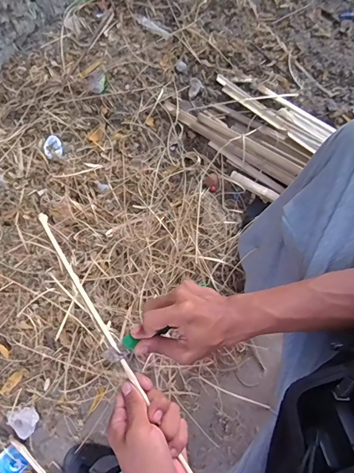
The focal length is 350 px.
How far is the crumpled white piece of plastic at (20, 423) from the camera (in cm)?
76.6
